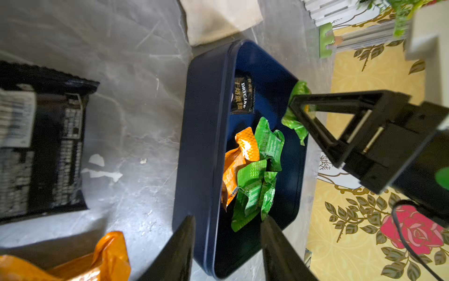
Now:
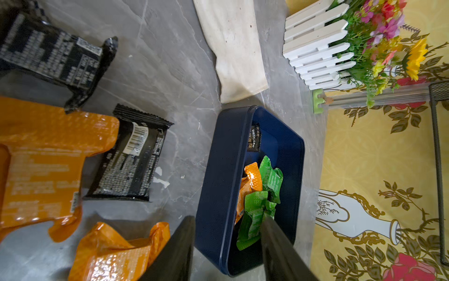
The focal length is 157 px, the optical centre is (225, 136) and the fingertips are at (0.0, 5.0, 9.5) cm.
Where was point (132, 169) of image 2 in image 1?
[23, 170]
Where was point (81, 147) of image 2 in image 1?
out of view
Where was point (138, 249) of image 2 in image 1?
[77, 277]
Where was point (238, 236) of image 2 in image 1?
[233, 216]
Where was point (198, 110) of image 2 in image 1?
[152, 58]
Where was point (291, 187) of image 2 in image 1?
[294, 150]
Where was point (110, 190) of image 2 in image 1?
out of view
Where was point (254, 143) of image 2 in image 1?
[245, 102]
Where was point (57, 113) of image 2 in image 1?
out of view
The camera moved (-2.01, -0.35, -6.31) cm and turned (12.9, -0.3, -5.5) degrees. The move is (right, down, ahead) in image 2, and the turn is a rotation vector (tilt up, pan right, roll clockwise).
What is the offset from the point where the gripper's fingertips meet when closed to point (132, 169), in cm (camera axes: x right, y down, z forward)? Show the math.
Match in image 1: (23, 170)
Lens distortion: small
Without the rotation = (23, 170) rotated by (-12.9, 0.3, 5.5) degrees = (8, 188)
Parallax in x = 8 − 132 = -124 px
Pixels from centre = 8 − 225 = -217 px
Depth = (focal length × move right − pixels from centre × move ahead) ÷ parallax = (157 × (-2.01) − (-217) × (-6.31)) ÷ (-124) = (-315.57 − 1369.27) ÷ (-124) = -1684.84 ÷ (-124) = 13.6 cm
Right of the camera ≈ -8.1 cm
Down from the camera ≈ 2.7 cm
Offset = (right, down, depth) − fingertips = (-8.1, 2.7, 13.6) − (0.0, 5.0, 9.5) = (-8.1, -2.3, 4.1) cm
Would closing now pinch that exact spot? no
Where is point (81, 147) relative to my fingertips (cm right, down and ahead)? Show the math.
Match in image 1: out of view, so can't triangulate
Estimated depth ≈ 11.5 cm
Right of the camera = (x − centre x) × depth ÷ focal length = (81 − 225) × 11.5 ÷ 157 = -10.5 cm
Down from the camera = (y − centre y) × depth ÷ focal length = (147 − 136) × 11.5 ÷ 157 = 0.8 cm
Offset = (right, down, depth) − fingertips = (-10.5, 0.8, 11.5) − (0.0, 5.0, 9.5) = (-10.5, -4.2, 2.0) cm
Would closing now pinch that exact spot? no
